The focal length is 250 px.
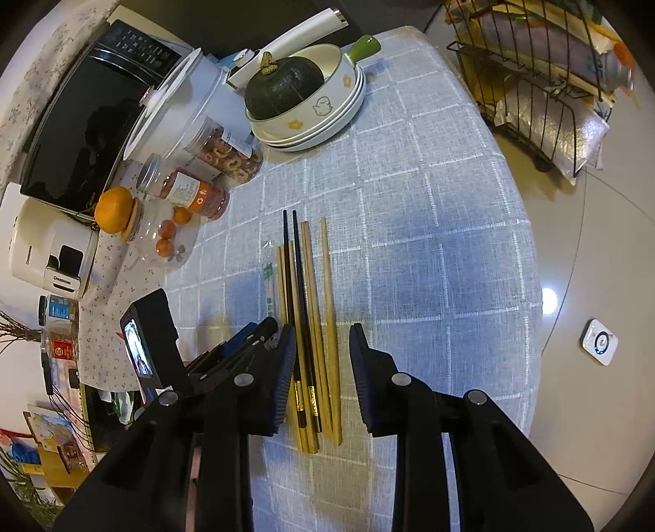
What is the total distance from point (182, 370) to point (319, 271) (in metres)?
0.163

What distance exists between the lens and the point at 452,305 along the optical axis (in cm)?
18.7

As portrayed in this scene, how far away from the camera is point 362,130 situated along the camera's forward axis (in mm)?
266

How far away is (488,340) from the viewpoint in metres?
0.165

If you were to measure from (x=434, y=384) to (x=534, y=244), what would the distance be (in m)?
0.146

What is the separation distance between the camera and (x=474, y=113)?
0.639 ft

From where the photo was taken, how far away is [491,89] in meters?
0.293

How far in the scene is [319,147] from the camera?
0.969ft

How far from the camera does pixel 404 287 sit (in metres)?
0.212

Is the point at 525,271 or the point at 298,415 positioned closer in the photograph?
the point at 525,271

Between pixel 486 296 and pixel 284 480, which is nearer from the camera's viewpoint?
pixel 486 296

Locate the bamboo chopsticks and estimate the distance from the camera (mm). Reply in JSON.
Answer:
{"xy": [329, 307], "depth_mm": 247}

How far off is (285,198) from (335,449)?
29.5cm

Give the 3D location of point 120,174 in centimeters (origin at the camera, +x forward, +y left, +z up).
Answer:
(43.3, 49.5, 23.4)

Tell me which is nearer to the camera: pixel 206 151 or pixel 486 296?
pixel 486 296

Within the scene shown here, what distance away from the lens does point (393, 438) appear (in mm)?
185

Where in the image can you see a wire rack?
(531, 82)

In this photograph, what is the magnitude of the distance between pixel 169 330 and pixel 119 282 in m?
0.602

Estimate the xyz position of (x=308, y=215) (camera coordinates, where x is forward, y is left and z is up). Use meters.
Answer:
(0.282, 0.016, 0.063)
